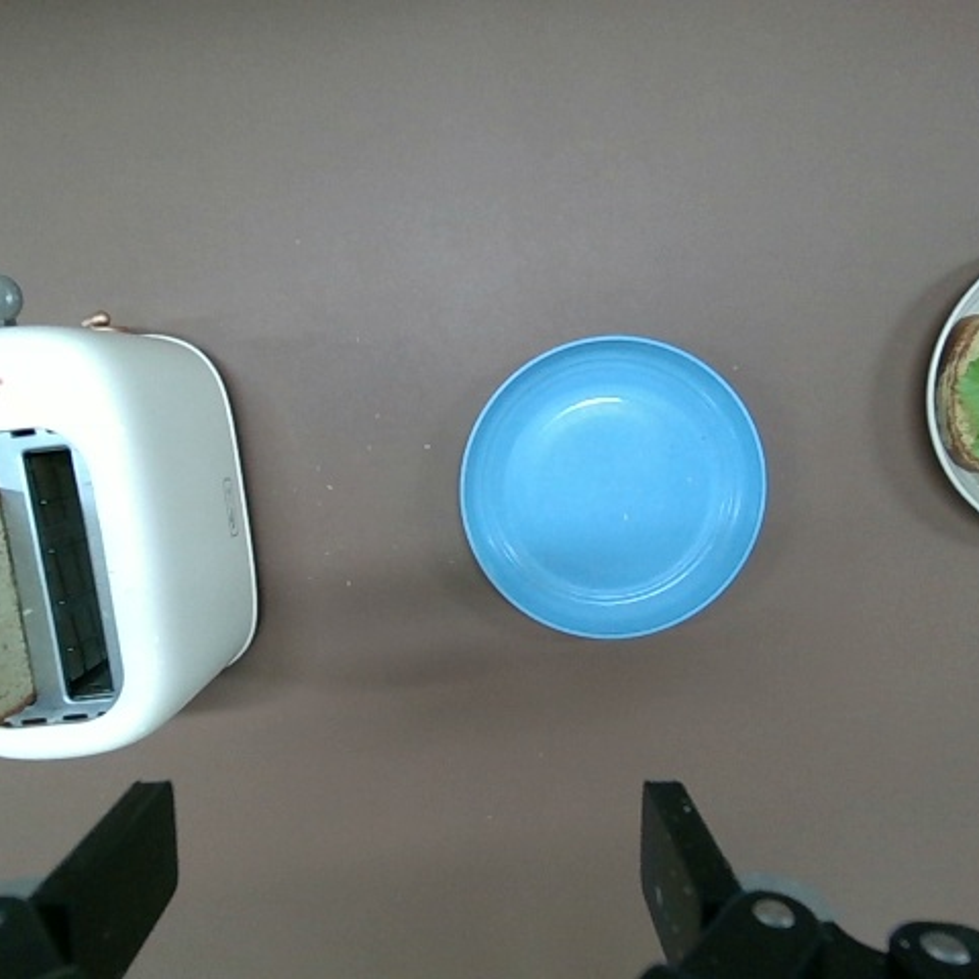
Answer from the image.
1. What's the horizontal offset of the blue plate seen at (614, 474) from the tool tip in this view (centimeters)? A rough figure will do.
11cm to the right.
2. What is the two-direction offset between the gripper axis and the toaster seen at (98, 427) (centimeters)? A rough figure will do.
17cm to the left, then 8cm up.
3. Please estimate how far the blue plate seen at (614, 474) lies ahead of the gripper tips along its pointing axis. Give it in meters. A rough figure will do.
0.37m.
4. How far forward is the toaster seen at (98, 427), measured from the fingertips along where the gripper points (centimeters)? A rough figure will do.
23cm.
